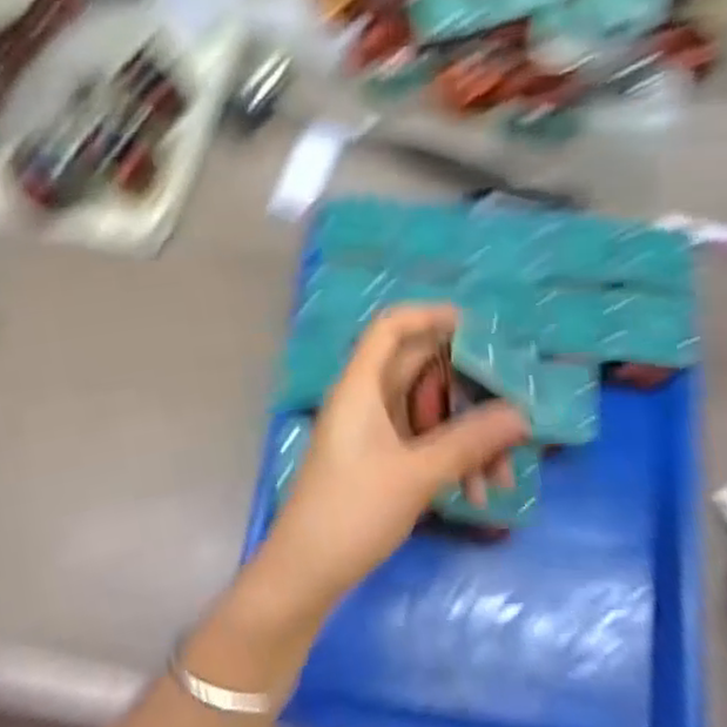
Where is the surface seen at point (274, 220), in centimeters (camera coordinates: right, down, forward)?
(-6.6, -10.5, 57.0)

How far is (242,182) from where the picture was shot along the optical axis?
578mm

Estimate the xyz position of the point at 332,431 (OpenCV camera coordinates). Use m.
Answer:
(-0.012, 0.027, 0.304)

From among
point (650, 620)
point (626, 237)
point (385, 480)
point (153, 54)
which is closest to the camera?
point (385, 480)

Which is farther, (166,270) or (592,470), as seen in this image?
(166,270)

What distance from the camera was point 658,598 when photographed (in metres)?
0.431

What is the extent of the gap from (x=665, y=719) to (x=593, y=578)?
0.265 ft

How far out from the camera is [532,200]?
1.756 feet

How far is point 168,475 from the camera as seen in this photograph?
1.901 ft

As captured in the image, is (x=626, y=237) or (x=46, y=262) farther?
(x=46, y=262)

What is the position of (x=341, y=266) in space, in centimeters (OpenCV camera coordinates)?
(-1.4, -5.9, 47.3)

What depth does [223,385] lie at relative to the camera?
59.6 centimetres

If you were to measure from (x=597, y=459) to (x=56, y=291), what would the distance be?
1.252 feet

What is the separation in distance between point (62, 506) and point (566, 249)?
1.258ft

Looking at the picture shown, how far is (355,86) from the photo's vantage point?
0.581 metres

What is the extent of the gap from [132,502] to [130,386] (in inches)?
3.35

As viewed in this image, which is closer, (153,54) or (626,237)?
(626,237)

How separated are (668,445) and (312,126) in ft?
1.097

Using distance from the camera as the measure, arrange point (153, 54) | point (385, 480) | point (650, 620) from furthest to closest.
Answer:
point (153, 54) → point (650, 620) → point (385, 480)

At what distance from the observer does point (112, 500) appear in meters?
0.559

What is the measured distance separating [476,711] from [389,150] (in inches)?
14.90

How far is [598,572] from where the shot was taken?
44.8 centimetres

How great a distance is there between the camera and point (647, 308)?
1.517 feet
